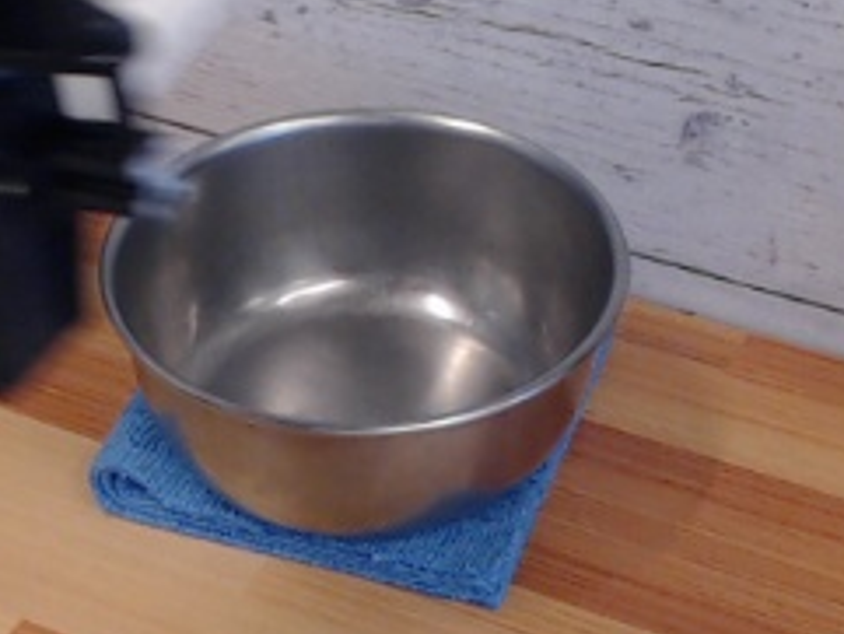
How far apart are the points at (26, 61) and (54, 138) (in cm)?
1.6
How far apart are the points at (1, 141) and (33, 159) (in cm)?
0.8
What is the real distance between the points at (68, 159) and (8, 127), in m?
0.010
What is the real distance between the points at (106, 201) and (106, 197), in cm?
0.1
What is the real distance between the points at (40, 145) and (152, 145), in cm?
1.8
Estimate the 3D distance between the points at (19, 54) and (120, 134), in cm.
2.0
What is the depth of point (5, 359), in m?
0.361
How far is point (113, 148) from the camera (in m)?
0.331
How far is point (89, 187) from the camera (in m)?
0.336
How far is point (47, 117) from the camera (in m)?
0.341
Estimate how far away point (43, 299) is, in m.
0.369
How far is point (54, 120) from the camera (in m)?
0.340
